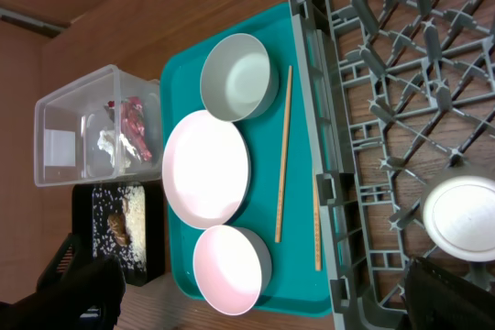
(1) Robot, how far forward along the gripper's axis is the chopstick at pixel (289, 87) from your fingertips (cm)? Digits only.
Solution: 33.7
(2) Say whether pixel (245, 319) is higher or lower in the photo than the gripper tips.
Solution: lower
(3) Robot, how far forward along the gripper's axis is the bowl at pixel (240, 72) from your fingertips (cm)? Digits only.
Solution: 38.7
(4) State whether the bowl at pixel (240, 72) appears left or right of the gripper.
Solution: left
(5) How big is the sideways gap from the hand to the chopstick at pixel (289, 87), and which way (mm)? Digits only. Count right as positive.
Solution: +33
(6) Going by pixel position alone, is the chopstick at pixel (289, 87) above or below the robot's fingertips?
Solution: above
